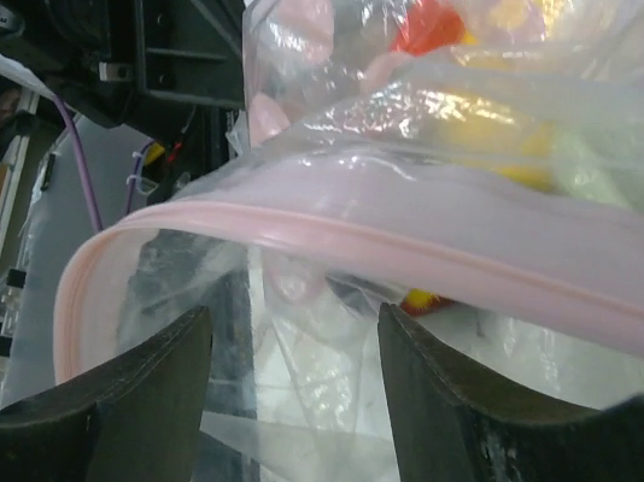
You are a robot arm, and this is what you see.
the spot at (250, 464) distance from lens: 0.292 m
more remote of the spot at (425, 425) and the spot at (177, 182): The spot at (177, 182)
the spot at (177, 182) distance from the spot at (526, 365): 0.369 m
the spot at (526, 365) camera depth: 0.201 m
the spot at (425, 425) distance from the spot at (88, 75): 0.409 m
